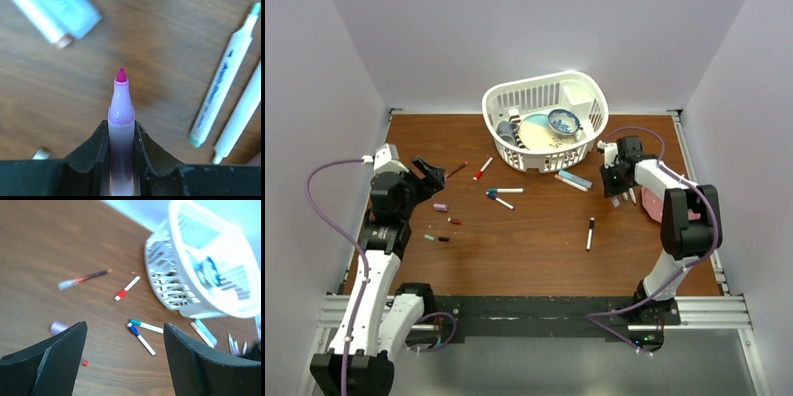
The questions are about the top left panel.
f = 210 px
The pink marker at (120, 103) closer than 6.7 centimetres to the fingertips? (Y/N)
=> Y.
